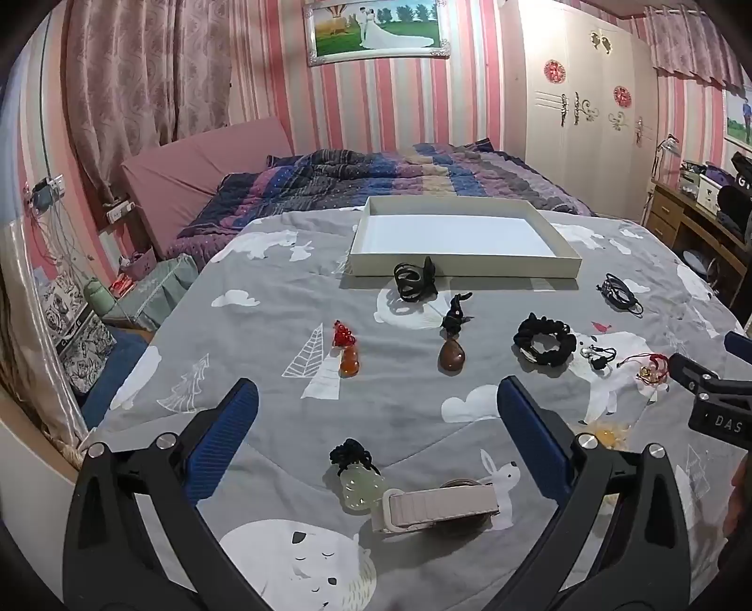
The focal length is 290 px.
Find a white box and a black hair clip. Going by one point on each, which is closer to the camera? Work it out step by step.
White box: pixel (468, 236), depth ≈ 47.1 cm
Black hair clip: pixel (416, 283), depth ≈ 33.2 cm
Comparison: 33.2 < 47.1
Closer to the camera: black hair clip
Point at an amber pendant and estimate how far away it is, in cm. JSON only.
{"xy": [452, 355], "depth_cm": 26.3}
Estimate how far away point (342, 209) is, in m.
0.596
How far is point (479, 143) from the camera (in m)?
2.461
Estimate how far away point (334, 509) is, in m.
0.165
